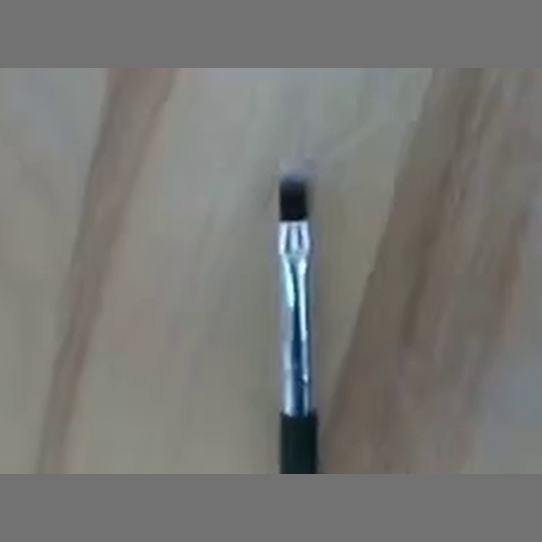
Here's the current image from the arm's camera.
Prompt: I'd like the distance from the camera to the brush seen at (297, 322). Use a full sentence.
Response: In this image, the depth of the brush seen at (297, 322) is roughly 127 mm.

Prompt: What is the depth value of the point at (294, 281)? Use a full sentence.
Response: The point at (294, 281) sits 126 mm from the camera.

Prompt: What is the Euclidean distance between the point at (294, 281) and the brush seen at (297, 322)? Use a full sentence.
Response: The point at (294, 281) and the brush seen at (297, 322) are 7 mm apart.

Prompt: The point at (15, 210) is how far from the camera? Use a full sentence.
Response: Along the camera's viewing axis, the point at (15, 210) is 131 mm out.

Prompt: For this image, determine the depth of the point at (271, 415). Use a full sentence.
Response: Along the camera's viewing axis, the point at (271, 415) is 131 mm out.

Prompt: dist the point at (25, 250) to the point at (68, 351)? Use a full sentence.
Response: The segment joining the point at (25, 250) and the point at (68, 351) has a length of 18 mm.

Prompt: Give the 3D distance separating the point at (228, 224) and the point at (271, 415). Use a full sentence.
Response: The real-world distance between the point at (228, 224) and the point at (271, 415) is approximately 33 mm.

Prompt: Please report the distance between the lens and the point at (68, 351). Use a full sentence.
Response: From the viewpoint of this photo, the point at (68, 351) is 134 mm away.

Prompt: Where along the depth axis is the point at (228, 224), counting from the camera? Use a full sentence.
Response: The point at (228, 224) sits 127 mm from the camera.

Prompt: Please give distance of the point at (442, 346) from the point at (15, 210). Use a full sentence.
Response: The 3D distance between the point at (442, 346) and the point at (15, 210) comes to 74 mm.

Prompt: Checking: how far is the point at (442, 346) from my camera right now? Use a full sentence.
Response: In this image, the depth of the point at (442, 346) is roughly 126 mm.

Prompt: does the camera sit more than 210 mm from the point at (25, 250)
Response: Nope

